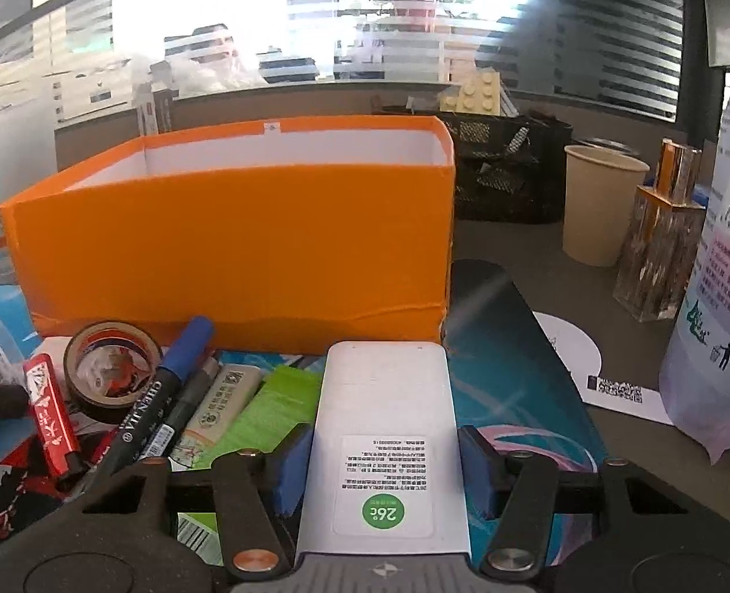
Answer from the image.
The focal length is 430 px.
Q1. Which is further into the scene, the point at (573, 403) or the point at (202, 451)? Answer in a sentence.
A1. I'd go with the point at (573, 403).

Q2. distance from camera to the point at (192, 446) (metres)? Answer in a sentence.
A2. It's about 0.170m away.

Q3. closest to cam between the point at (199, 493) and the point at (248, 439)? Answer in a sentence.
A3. The point at (199, 493) is nearer.

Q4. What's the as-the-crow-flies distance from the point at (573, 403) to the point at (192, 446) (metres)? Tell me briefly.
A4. Best guess: 0.184m.

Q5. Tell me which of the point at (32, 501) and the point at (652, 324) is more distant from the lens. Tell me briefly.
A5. The point at (652, 324), by depth.

